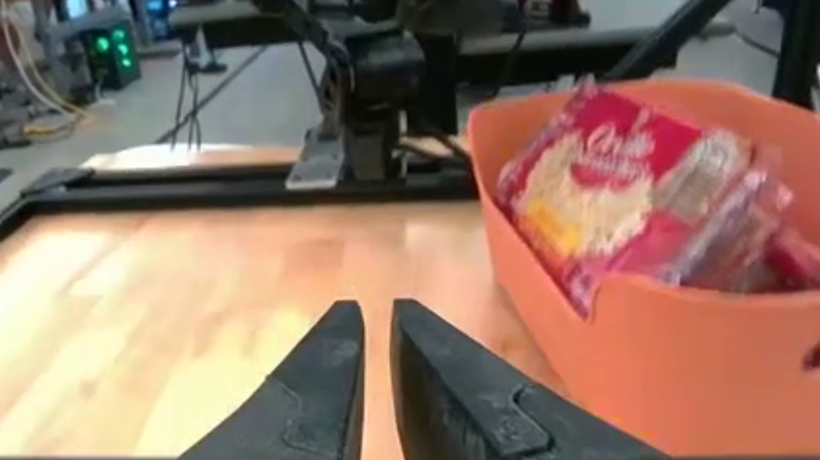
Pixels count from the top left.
width check, the popcorn bag at pixel (639, 193) vs 17 centimeters: is it wider
Answer: no
The popcorn bag at pixel (639, 193) is how far from the camera, in cm? Number only.
Answer: 29.7
Compute the depth of the orange basket at pixel (692, 365) in camera coordinates. Report lengths in cm. Number only.
Answer: 24.1
